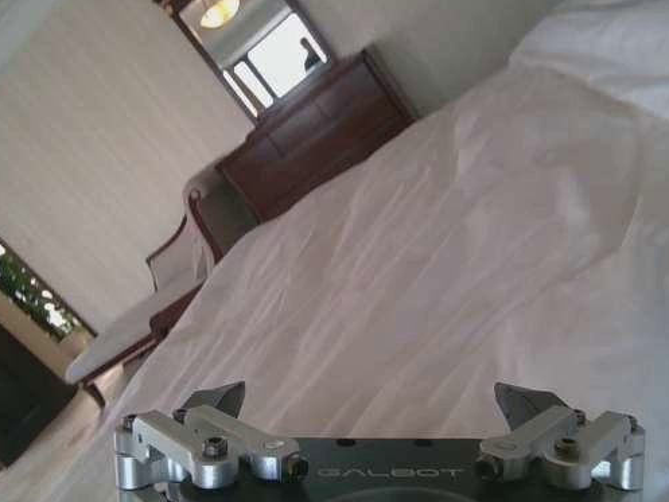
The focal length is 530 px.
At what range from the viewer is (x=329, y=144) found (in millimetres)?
3102

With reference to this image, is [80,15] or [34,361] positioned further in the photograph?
[34,361]

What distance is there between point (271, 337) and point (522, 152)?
18.55 inches

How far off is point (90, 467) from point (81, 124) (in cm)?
343.1

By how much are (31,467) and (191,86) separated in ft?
9.510

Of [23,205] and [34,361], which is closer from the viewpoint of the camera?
[23,205]

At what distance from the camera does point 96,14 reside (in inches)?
135.05

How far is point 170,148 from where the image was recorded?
3.734 m

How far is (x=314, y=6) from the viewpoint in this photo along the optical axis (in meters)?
3.249

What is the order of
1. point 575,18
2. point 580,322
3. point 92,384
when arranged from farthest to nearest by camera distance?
point 92,384, point 575,18, point 580,322

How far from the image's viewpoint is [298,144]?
313.3 cm

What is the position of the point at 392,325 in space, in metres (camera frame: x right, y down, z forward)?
(0.068, 0.087, 0.616)

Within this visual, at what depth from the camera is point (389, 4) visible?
10.463 ft

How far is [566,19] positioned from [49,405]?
16.482ft

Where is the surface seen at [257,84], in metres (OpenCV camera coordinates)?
(-0.492, -1.076, 3.457)

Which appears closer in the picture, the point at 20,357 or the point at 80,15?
the point at 80,15

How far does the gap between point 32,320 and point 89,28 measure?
2777 millimetres

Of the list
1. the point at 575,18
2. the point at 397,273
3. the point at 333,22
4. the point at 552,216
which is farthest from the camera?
the point at 333,22

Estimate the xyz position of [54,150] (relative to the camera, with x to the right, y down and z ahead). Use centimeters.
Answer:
(-200.8, -72.3, 384.6)

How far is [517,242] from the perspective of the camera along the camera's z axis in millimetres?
586

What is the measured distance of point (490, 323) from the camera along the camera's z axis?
0.504 metres

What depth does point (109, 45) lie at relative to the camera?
3498 millimetres

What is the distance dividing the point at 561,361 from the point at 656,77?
44.8 centimetres
